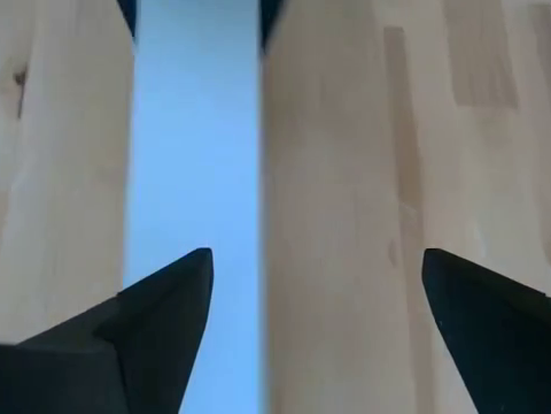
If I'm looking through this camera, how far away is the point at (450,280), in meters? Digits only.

0.091

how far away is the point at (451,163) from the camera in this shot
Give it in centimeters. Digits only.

22.4

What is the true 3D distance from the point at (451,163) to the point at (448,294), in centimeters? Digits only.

15.4

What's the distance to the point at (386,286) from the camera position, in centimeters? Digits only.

20.5

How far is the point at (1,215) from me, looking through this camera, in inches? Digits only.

8.1

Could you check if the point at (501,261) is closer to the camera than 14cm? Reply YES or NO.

NO

